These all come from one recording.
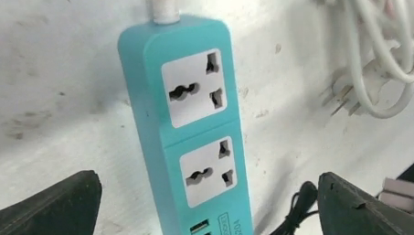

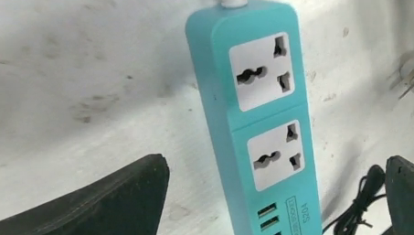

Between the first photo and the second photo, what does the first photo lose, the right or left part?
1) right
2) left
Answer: 2
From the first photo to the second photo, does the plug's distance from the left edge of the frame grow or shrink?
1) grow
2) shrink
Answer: 1
